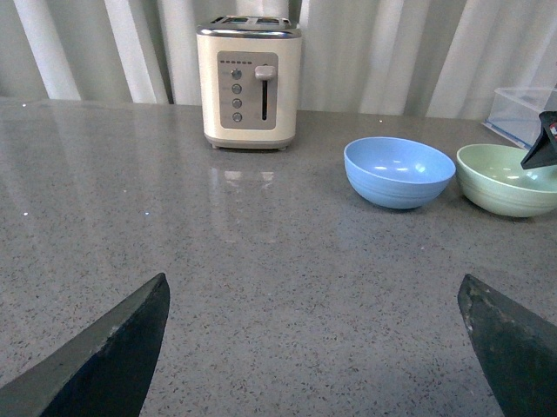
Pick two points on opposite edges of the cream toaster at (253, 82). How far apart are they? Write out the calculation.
Physical size ~ 14.3 cm
Opposite edges: (200, 81), (297, 83)
Apparent size = sqrt((297 - 200)**2 + (83 - 81)**2) = 97 px
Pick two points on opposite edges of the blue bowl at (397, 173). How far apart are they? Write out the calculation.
Physical size ~ 12.4 cm
Opposite edges: (346, 173), (454, 173)
Apparent size = 454 - 346 = 108 px
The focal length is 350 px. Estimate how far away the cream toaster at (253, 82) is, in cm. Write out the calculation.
Distance from the camera = focal length * physical size / apparent size = 350 * 14.3 / 97 = 51.6 cm
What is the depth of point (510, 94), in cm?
73.0
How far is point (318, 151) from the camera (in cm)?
58.1
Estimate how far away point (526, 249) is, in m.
0.38
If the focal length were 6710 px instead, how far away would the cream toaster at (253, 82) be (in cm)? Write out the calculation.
Distance from the camera = focal length * physical size / apparent size = 6710 * 14.3 / 97 = 989.2 cm
